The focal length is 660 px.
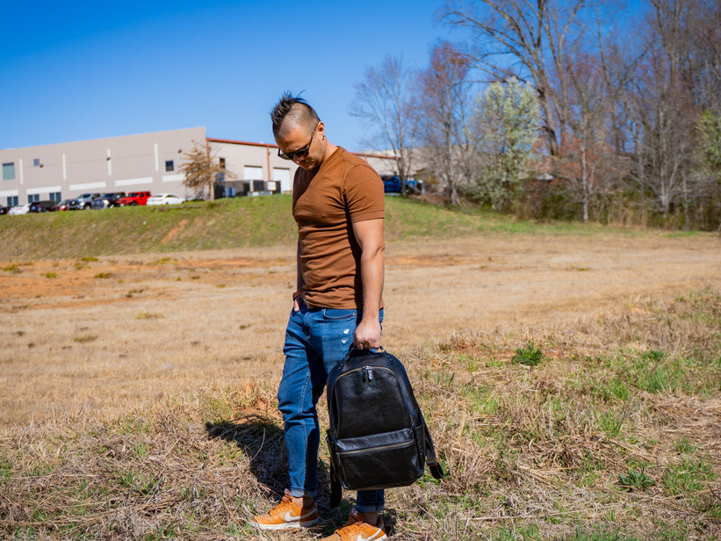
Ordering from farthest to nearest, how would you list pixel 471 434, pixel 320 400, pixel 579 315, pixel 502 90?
pixel 502 90
pixel 579 315
pixel 320 400
pixel 471 434

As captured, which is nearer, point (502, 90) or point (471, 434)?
point (471, 434)

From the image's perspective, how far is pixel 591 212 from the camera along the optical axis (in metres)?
37.5

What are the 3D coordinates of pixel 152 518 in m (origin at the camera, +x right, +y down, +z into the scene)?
(-1.11, 1.32, 3.56)

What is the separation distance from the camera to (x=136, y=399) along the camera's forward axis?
6.20 meters

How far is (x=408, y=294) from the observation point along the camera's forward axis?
14374mm

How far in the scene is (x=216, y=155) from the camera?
6083 cm

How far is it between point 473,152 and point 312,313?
41.9 meters

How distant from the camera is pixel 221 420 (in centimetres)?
506

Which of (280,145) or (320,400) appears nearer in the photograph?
(280,145)

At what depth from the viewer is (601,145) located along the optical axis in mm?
37790

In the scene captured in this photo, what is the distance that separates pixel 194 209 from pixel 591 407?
40.5 metres

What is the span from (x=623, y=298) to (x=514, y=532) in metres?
9.52

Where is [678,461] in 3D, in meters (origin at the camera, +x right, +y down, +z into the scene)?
(2.02, 1.21, 4.21)

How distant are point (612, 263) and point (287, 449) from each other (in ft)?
60.7

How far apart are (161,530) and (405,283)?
13460mm

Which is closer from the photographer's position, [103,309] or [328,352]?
[328,352]

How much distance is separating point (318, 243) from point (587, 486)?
220 centimetres

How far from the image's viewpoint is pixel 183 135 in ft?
214

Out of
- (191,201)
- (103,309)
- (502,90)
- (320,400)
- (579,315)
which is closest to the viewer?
(320,400)

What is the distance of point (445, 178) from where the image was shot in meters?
45.1

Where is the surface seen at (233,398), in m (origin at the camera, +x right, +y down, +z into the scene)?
(-1.04, 1.05, 5.46)

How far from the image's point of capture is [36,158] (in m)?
73.9
